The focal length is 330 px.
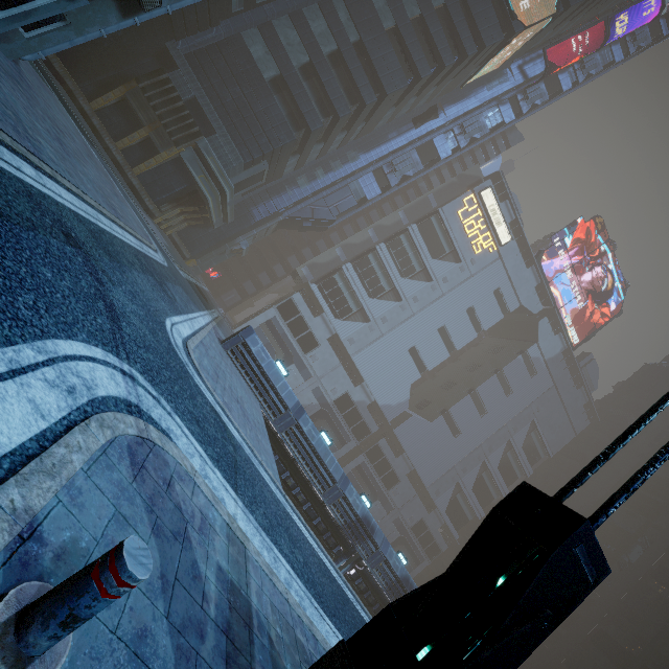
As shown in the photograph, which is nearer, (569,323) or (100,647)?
(100,647)

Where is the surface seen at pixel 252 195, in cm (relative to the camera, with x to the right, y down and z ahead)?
(-872, -1473, 3556)

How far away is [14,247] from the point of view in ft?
12.6

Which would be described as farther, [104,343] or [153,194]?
[153,194]

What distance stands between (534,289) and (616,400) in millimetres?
36080

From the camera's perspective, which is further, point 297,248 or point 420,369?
point 297,248

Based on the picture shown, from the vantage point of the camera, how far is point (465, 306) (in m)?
53.9

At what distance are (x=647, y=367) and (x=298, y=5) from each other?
93270 millimetres

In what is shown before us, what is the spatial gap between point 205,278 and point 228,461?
2122 inches

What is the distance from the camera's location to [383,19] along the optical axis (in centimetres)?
2927

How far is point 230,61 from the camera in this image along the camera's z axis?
25938 millimetres

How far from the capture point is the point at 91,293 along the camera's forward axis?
5234 millimetres

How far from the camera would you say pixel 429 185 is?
2653 inches

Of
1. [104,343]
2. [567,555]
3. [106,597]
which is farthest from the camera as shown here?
[104,343]

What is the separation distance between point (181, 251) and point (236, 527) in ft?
111

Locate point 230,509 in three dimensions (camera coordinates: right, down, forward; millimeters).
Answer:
(-1649, 2777, 5305)

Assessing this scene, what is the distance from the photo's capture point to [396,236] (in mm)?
52094

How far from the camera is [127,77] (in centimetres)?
2425

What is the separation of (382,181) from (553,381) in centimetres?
4709

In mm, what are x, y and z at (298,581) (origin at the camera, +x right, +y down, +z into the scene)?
(-676, 4634, 6270)

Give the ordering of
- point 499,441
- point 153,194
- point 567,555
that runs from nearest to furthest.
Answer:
point 567,555 → point 153,194 → point 499,441

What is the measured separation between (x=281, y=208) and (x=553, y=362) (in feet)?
178

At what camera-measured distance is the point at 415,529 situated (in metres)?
54.9
